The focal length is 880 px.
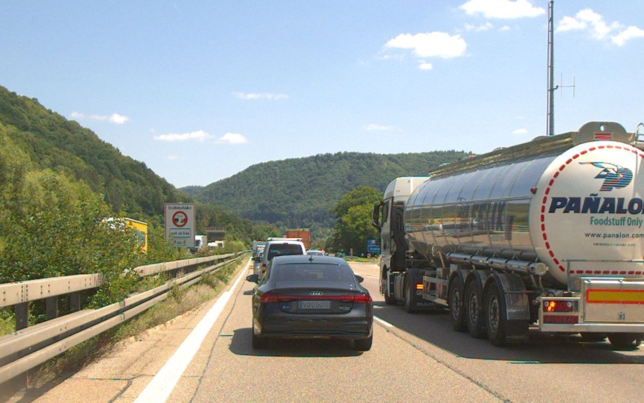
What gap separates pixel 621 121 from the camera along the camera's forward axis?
515 inches

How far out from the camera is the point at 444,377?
10846mm

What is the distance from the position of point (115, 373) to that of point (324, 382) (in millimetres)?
2646

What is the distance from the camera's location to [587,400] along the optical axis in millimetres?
9378

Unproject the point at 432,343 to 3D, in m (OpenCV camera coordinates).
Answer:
(1.87, 2.28, 14.81)

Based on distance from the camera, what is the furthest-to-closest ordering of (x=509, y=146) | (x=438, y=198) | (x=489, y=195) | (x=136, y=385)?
(x=438, y=198), (x=509, y=146), (x=489, y=195), (x=136, y=385)

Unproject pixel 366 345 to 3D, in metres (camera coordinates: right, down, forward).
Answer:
(0.67, 2.07, 13.21)

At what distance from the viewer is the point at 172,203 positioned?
40564 millimetres

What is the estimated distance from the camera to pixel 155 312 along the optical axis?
1601 centimetres

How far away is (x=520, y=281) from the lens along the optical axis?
1413 cm

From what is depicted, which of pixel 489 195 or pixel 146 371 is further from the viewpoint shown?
pixel 489 195

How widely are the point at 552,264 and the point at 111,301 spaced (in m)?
6.30

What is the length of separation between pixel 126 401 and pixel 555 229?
6801 mm

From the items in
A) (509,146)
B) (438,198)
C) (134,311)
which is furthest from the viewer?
(438,198)

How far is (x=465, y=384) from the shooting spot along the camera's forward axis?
1036 centimetres

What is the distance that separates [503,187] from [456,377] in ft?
17.3

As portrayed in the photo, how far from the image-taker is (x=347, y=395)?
30.7 ft

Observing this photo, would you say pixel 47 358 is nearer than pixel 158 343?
Yes

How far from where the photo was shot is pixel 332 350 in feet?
44.1

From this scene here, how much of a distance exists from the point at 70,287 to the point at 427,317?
477 inches

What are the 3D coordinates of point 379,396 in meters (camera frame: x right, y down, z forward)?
(0.61, 1.98, 9.35)

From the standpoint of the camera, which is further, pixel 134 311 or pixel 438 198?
pixel 438 198

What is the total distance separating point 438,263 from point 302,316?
10.4 meters
